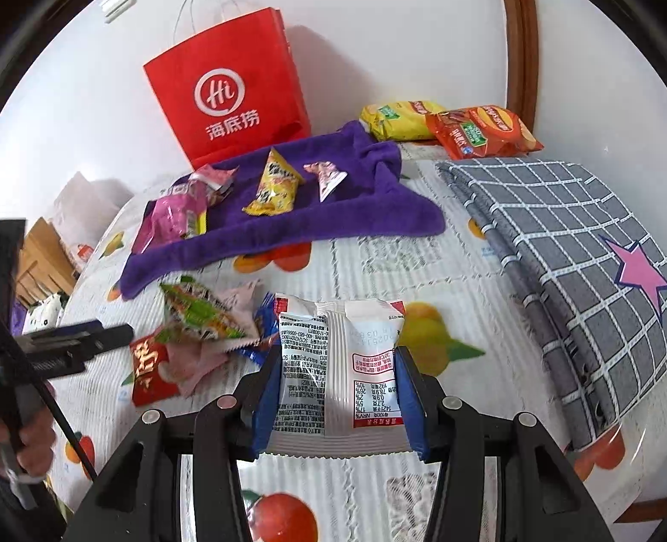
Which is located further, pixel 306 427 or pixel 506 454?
pixel 306 427

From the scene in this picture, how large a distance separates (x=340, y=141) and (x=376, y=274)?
253mm

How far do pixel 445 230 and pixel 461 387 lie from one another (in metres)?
0.16

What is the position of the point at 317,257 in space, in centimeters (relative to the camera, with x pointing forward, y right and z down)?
(25.0, -1.5, -1.2)

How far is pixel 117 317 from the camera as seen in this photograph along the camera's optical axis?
25.6cm

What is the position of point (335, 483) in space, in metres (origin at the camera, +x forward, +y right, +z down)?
(0.123, 0.001, 0.130)

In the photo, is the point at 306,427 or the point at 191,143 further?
the point at 191,143

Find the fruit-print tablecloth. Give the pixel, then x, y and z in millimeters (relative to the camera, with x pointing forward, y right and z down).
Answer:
(377, 485), at (118, 26, 128)

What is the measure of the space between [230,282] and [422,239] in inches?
7.67

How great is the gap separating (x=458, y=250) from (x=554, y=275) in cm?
9.6

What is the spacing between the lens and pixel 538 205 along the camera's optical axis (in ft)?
0.70

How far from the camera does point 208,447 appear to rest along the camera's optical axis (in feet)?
0.17

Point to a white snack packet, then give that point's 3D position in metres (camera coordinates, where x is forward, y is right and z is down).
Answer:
[338, 361], at (0.107, 0.002, 0.038)

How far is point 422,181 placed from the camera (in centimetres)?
31.1

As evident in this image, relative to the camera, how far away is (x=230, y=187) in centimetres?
35.8

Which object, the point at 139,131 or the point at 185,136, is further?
the point at 139,131

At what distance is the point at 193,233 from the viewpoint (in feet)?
0.93

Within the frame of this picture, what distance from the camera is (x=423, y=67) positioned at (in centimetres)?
39.3

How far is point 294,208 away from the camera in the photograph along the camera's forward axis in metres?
0.31
